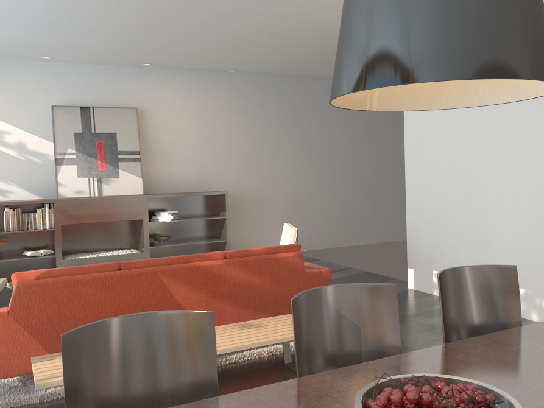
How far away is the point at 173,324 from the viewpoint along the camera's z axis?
1847 millimetres

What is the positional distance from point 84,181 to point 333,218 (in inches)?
177

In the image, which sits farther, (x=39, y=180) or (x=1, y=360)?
(x=39, y=180)

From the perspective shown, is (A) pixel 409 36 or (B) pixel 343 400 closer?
(A) pixel 409 36

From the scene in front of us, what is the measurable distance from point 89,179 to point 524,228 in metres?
5.78

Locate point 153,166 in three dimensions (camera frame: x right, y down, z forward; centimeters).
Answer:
(-187, -59, 858)

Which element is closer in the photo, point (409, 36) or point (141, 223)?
point (409, 36)

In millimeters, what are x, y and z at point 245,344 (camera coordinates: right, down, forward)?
(-167, 882, 3411)

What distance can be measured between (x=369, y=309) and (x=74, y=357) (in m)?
1.11

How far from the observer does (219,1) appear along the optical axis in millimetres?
5328

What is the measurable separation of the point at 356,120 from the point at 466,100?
346 inches

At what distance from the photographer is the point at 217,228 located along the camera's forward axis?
28.8 ft

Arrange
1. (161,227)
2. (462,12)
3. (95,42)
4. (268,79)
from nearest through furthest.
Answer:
(462,12) < (95,42) < (161,227) < (268,79)

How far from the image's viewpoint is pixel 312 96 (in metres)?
9.79

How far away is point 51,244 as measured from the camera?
782 centimetres

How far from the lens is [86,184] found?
782 cm

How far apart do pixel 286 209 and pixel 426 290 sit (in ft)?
12.7

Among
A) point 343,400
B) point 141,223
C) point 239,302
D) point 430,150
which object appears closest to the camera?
point 343,400

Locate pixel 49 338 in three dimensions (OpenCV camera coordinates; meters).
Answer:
(-1.42, 0.86, 3.52)

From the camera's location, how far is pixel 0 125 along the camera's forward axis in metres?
7.62

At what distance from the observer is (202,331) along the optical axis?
6.00 feet

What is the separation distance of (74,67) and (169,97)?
1457mm

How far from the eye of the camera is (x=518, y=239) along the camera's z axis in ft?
16.4
